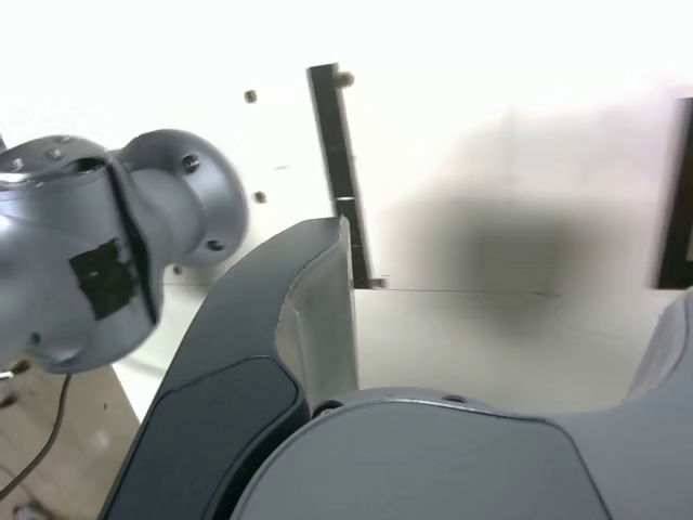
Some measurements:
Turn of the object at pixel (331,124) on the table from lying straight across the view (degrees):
80 deg
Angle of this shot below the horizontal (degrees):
58 deg
